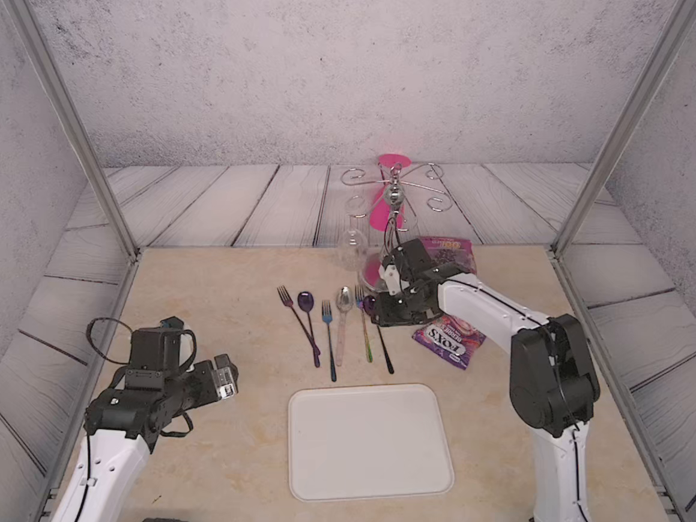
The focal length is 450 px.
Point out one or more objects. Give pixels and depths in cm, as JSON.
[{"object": "purple spoon dark handle", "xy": [305, 300], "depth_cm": 110.9}, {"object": "purple fork", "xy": [283, 294], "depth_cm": 112.9}]
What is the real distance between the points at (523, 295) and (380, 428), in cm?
51.7
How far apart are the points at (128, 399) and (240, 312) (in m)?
0.575
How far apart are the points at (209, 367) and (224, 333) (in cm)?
36.7
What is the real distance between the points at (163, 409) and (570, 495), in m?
0.547
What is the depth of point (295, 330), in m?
1.073
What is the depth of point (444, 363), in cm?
101.4
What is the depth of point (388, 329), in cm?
106.3
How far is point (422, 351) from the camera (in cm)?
103.4
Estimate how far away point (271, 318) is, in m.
1.091
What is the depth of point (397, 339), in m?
1.047
